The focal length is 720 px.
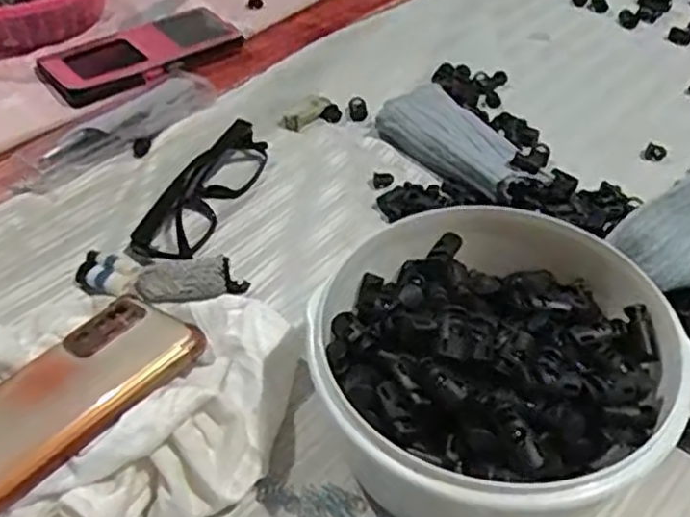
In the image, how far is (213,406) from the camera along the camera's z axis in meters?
0.333

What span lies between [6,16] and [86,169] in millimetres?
238

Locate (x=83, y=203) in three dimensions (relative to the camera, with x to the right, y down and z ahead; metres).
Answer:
(-0.175, -0.037, 0.482)

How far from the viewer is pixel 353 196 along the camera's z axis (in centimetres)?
49.9

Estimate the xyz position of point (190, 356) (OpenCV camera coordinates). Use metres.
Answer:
(-0.075, 0.048, 0.349)

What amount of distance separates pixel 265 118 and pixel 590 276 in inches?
11.40

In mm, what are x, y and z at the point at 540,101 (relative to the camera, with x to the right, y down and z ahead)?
(160, -129, 592)

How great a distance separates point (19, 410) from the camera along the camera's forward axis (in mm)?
343

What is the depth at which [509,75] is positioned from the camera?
613 mm

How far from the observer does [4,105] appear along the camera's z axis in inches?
23.89

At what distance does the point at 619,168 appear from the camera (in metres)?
0.523

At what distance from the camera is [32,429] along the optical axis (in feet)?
1.072

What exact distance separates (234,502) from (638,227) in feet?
0.847

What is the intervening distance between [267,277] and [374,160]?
13.7 centimetres

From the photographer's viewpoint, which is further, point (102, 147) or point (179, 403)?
point (102, 147)

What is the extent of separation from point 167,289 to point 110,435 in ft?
0.412

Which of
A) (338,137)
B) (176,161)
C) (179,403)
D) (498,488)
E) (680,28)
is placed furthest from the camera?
(680,28)

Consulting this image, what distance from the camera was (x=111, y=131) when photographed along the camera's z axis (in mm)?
521

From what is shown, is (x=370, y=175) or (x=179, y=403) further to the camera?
(x=370, y=175)

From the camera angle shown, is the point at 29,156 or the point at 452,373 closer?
the point at 452,373

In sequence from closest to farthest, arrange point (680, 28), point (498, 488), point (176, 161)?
point (498, 488)
point (176, 161)
point (680, 28)

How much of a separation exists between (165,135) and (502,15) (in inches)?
14.07

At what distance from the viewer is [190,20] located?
0.701m
